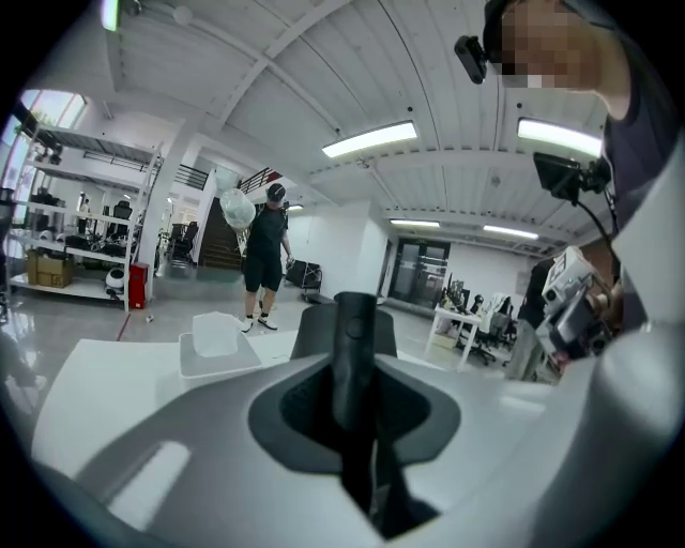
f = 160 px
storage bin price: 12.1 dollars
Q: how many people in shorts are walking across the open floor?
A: there is just one.
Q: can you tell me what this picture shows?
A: it's a fisheye view of a bright workshop or office with metal shelves on the left, desks on the right, a person walking with a big clear bag, and someone with a blurred face close to the camera.
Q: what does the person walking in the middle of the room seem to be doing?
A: they seem to be carrying a big, pale, see-through bag across the room.
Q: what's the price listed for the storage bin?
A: it's listed at 12.1 dollars.
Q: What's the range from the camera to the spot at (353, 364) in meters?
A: 0.08 m.
